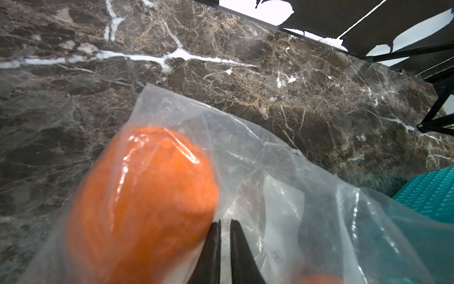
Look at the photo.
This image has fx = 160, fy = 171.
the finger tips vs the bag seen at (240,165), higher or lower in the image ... Lower
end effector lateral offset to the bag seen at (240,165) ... Right 0.018 m
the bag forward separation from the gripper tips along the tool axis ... 0.075 m
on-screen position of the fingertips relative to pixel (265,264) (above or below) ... Above
